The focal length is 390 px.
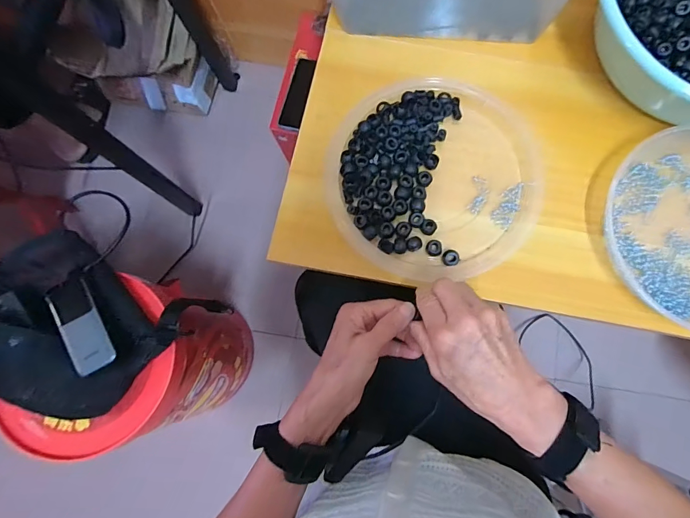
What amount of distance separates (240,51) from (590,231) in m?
0.948

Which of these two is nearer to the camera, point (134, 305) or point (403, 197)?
point (403, 197)

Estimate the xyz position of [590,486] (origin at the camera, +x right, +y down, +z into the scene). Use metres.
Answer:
(0.175, 0.162, 0.260)

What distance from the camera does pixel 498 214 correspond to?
16.37 inches

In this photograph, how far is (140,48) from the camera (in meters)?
0.909

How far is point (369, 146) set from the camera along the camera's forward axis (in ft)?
1.448

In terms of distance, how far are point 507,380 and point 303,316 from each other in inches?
10.98

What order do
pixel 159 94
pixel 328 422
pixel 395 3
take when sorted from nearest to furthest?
1. pixel 328 422
2. pixel 395 3
3. pixel 159 94

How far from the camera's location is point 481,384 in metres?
0.282

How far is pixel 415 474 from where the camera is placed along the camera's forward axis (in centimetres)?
35.7

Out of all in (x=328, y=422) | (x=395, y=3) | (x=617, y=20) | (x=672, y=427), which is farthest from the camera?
(x=672, y=427)

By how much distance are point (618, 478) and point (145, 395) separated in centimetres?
56.1

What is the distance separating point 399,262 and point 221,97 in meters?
0.852

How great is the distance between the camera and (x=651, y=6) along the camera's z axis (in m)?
0.401

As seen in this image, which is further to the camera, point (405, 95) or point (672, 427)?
point (672, 427)

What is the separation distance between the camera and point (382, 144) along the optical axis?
1.446 feet

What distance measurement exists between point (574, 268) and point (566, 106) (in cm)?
19.6

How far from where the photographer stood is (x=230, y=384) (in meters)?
0.809

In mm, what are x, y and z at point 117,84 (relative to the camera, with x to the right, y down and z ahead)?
(-527, -411, 992)

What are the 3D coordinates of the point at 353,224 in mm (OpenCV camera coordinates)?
(11, -37, 426)

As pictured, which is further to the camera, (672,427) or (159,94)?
(159,94)

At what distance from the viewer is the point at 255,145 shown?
104.5 cm

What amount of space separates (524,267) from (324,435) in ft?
0.879
